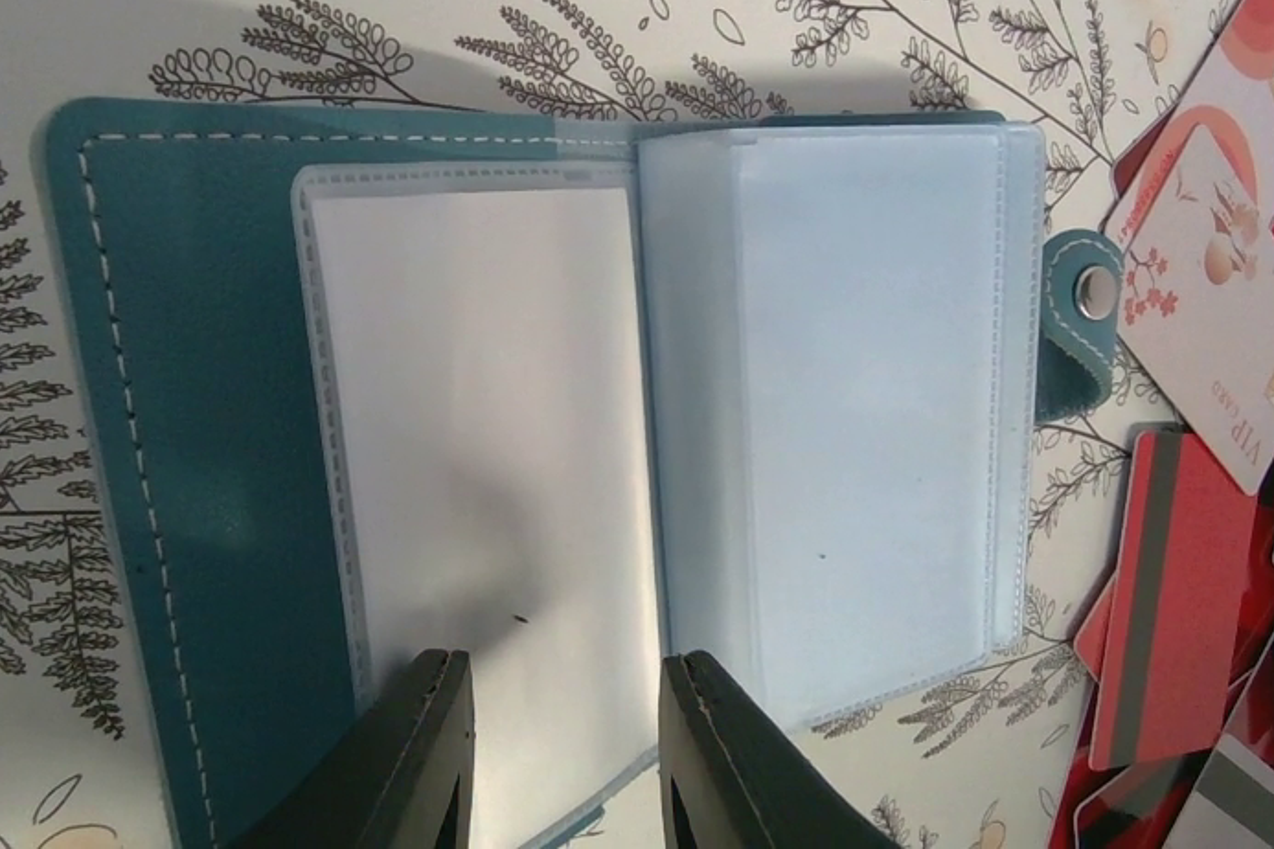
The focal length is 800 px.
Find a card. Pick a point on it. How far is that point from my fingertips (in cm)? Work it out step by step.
Where the fingertips would meet: pixel (570, 693), depth ≈ 9.5 cm
Card: pixel (1186, 508), depth ≈ 19.9 cm
Ahead = object depth - fingertip depth = 19.9 - 9.5 = 10.4 cm
Right of the fingertips ≈ 15.8 cm
Down from the fingertips ≈ -0.9 cm
Total distance = √(ahead² + right² + down²) = √(10.4² + 15.8² + (-0.9)²) = 18.9 cm
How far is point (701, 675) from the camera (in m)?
0.085
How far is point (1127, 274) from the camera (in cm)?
17.8
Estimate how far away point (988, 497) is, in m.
0.140
